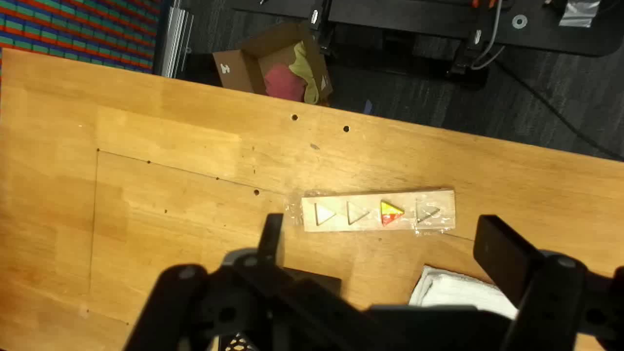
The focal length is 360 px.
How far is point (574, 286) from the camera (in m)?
0.098
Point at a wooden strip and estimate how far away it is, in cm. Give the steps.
Position in the image: (417, 210)
Edge pixels: (302, 212), (455, 209)
Apparent size = √((455 - 302)² + (212 - 209)²) = 153 px
Physical size ≈ 21.7 cm
Depth = focal length × physical size / apparent size = 360 × 21.7 / 153 = 51.1 cm
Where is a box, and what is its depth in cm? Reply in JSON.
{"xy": [243, 65], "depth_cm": 106.5}
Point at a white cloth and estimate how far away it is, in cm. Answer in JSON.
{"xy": [447, 288], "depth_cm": 52.2}
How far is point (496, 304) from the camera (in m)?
0.507
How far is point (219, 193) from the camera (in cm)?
58.2
